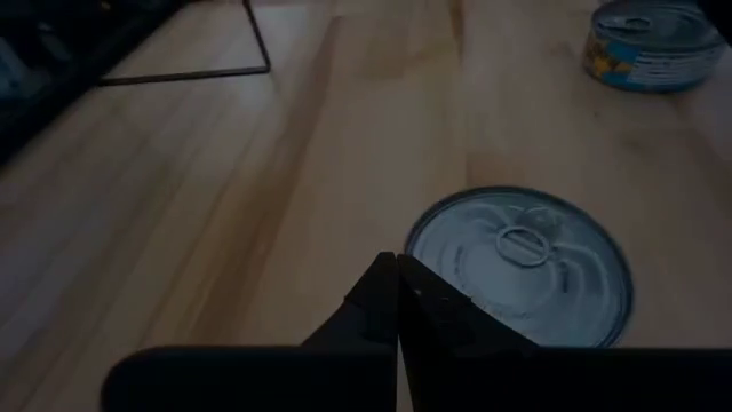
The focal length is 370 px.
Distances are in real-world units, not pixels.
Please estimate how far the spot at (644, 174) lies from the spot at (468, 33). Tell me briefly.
It's about 216 millimetres.
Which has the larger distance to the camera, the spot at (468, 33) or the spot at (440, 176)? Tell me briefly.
Farther: the spot at (468, 33)
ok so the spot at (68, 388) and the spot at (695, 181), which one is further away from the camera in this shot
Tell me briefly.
The spot at (695, 181), by depth.
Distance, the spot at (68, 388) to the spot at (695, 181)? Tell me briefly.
They're about 337 millimetres apart.
